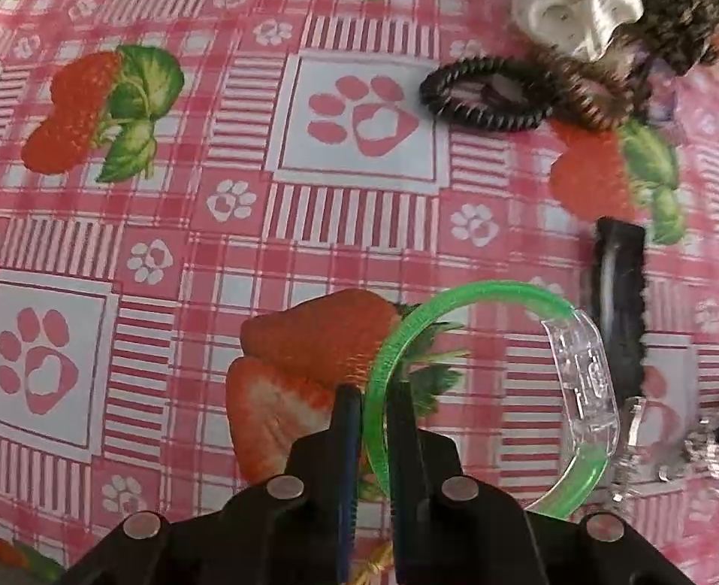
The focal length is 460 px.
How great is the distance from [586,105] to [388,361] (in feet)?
0.508

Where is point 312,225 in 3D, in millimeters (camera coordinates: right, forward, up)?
(-18, 180, 26)

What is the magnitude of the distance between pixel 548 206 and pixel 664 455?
12.5 cm

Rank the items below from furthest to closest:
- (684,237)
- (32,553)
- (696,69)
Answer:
1. (696,69)
2. (684,237)
3. (32,553)

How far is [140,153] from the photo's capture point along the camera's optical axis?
7.20 inches

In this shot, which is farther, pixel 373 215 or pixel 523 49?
pixel 523 49

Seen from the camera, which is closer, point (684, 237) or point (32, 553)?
point (32, 553)

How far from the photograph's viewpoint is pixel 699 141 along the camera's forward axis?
0.680 feet

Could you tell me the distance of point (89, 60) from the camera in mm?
194

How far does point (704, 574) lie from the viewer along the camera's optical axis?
15.1 cm

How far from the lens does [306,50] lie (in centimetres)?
20.1

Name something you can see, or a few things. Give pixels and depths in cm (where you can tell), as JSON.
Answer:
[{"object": "translucent green plastic bangle", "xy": [468, 295]}, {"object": "strawberry-print table", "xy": [190, 186], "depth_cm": 18.0}]

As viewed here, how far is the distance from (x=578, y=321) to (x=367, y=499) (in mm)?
97

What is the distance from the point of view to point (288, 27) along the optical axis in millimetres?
204

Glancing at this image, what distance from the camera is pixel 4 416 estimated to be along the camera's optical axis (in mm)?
153

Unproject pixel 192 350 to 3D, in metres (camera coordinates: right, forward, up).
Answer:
(-0.063, 0.166, -0.022)

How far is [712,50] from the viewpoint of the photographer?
19.7 cm

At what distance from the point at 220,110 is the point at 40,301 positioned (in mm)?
116
